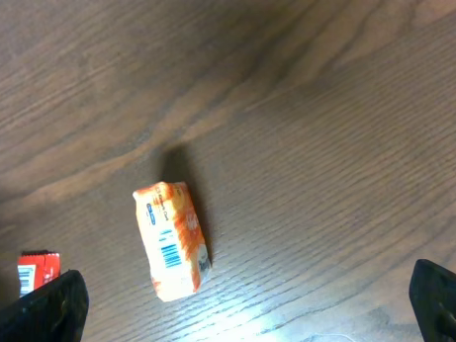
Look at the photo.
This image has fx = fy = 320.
**Question:** What's the overall length of the small orange tissue pack at column 172, row 237?
a: 213 millimeters b: 75 millimeters c: 126 millimeters d: 358 millimeters
**Answer:** b

**Question:** Which one is more in the foreground, the red packet at column 39, row 263 or the small orange tissue pack at column 172, row 237?
a: the red packet b: the small orange tissue pack
**Answer:** b

